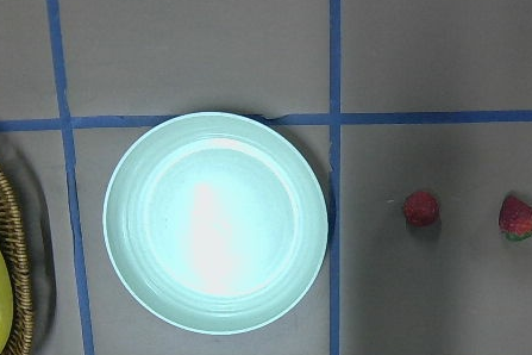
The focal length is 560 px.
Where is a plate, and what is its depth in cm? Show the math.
Pixel: (216, 224)
Opposite edges: (102, 223), (327, 223)
Size in the image = 327 - 102 = 225 px
True size: about 19.6 cm
Depth = focal length * true size / size in the image = 560 * 19.6 / 225 = 48.8 cm
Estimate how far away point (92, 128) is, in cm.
48.8
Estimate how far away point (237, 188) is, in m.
0.494
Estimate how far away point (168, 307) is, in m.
0.511
